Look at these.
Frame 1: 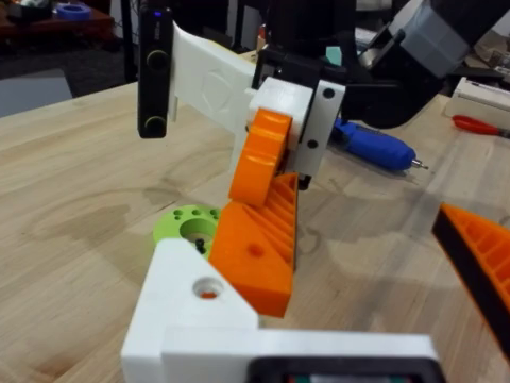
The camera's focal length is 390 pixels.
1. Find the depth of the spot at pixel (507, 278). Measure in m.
Approximately 0.101 metres
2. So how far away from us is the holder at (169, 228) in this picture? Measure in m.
Approximately 0.383 metres
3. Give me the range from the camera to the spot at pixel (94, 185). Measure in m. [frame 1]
Approximately 0.451 metres
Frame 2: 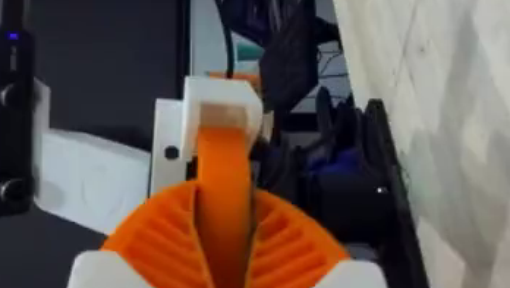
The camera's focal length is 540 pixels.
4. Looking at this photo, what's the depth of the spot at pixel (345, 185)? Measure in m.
Approximately 0.471 metres
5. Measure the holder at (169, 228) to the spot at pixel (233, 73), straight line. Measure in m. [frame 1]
Approximately 0.184 metres
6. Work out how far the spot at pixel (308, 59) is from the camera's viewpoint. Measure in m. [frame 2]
Approximately 1.059 metres
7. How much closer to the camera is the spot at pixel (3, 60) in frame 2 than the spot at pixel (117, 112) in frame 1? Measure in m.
0.305 metres
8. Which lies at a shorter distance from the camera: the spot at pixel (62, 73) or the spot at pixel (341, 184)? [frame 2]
The spot at pixel (341, 184)
